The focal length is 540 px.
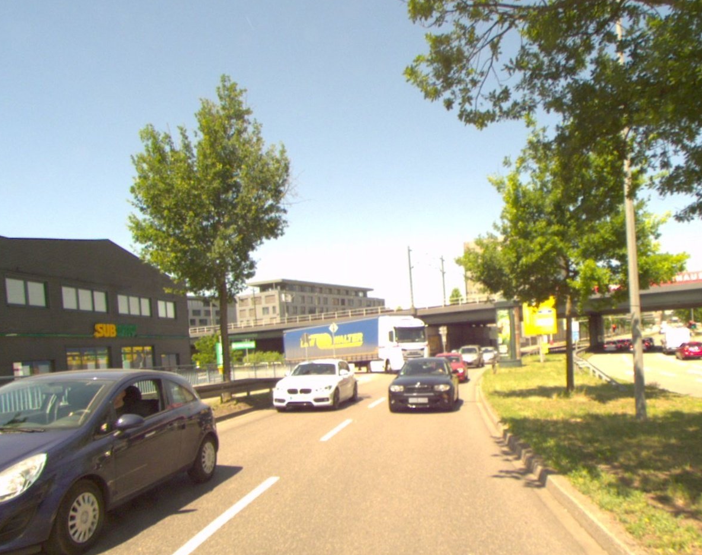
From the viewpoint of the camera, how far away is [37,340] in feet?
79.7

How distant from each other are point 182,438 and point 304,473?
2026mm

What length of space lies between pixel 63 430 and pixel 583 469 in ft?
20.0

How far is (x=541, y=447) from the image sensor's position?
7732 millimetres

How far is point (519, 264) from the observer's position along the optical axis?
14.1m

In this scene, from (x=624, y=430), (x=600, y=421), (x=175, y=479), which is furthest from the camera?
(x=600, y=421)

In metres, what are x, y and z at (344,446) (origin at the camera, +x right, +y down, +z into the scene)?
(-0.08, 3.11, 9.60)

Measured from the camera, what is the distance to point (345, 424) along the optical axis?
41.1ft

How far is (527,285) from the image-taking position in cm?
1590

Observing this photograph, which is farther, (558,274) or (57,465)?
(558,274)

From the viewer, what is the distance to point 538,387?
748 inches

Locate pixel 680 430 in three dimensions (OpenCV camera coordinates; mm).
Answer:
(5935, 2710, 8831)

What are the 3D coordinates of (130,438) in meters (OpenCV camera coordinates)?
(-1.97, 1.48, 4.94)

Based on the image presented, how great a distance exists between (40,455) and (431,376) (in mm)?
13336

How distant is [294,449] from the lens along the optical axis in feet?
31.8

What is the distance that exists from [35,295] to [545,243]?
21.7 metres

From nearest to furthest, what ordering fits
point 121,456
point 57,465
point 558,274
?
point 57,465, point 121,456, point 558,274

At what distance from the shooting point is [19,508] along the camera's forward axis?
3937 millimetres

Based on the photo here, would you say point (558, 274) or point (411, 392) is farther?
point (558, 274)

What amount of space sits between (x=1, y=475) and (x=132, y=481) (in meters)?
1.16

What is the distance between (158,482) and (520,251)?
11.1m

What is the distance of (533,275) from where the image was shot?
1433 cm

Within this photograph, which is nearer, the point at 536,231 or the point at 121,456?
the point at 121,456
